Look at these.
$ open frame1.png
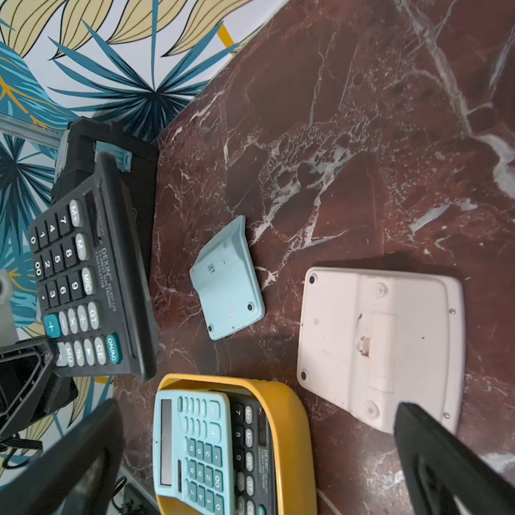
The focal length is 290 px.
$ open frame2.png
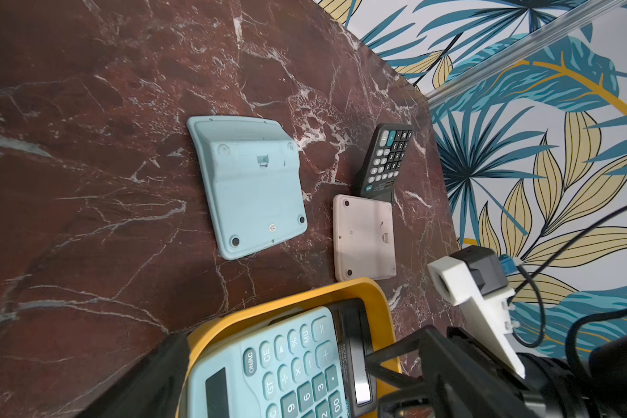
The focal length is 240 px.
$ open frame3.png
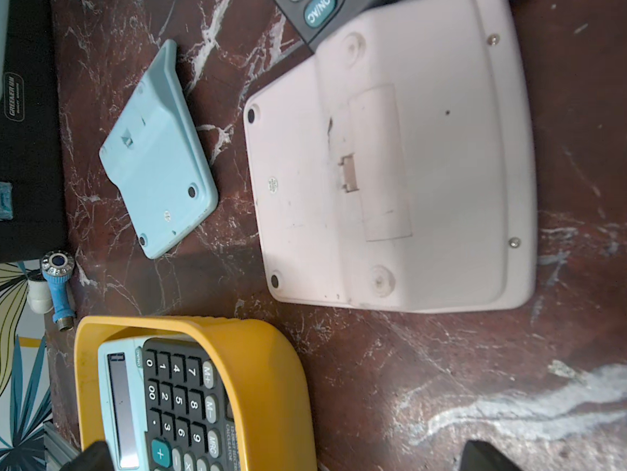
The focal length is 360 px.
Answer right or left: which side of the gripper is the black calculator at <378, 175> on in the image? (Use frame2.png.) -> Right
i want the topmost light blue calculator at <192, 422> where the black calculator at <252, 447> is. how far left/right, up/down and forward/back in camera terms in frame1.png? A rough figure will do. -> Right: 8 centimetres, down: 0 centimetres, back: 5 centimetres
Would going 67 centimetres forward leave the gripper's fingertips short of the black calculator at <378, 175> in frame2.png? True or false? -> False
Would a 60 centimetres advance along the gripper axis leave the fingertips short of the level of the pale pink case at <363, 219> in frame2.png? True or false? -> False
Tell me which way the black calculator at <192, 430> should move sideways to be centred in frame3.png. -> Right
